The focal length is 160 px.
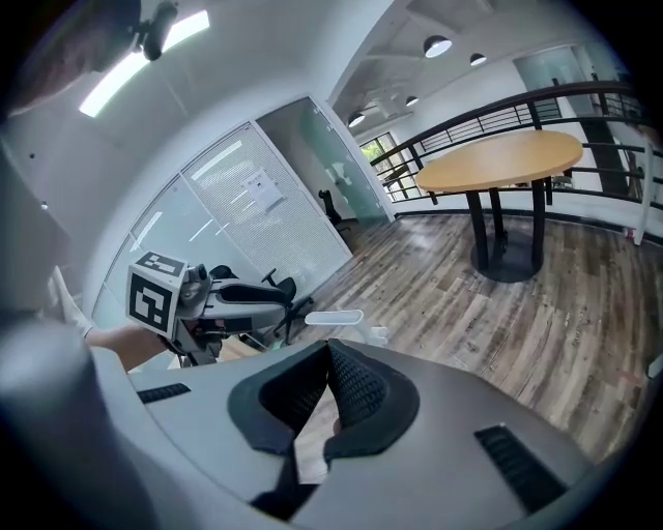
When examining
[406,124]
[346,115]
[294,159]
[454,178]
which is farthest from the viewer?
[406,124]

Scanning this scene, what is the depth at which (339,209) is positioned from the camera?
347.9 centimetres

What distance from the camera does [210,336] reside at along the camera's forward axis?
0.161 m

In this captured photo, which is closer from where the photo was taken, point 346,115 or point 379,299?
point 379,299

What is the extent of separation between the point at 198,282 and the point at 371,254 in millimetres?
1981

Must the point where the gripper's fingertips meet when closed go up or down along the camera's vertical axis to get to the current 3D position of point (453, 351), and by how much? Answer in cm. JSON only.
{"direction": "down", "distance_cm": 43.9}

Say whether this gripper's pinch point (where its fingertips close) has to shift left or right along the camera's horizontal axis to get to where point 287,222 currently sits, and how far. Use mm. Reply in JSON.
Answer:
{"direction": "left", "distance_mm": 512}

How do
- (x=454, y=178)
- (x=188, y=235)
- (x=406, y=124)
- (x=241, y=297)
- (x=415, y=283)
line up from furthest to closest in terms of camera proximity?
(x=406, y=124) → (x=188, y=235) → (x=415, y=283) → (x=454, y=178) → (x=241, y=297)

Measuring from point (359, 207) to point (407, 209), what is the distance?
92.5 cm

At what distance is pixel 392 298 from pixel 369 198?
178.4 cm

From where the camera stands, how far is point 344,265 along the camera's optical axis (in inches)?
87.80

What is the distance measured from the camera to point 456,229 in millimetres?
1313

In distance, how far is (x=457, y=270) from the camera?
100.0 cm

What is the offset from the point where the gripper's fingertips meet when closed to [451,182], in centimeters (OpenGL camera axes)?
(52.7, 38.7, -41.8)

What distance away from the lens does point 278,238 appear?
1.903m

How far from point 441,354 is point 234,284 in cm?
101.9

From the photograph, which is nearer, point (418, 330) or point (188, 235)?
point (418, 330)

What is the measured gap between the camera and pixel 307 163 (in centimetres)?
288.6

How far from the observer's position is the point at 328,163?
256.0 centimetres

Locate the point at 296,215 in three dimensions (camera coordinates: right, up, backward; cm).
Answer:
(-40.6, 57.8, -192.8)

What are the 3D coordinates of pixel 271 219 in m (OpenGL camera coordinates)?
(-0.701, 0.509, -1.838)

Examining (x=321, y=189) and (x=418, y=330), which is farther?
(x=321, y=189)

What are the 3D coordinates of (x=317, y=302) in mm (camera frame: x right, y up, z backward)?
(-140, -517, -1901)

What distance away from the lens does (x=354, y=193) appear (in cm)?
262.0

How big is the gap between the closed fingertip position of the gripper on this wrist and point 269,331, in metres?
2.215

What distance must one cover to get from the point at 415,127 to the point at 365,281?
759.3cm

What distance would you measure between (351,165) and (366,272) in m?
1.662
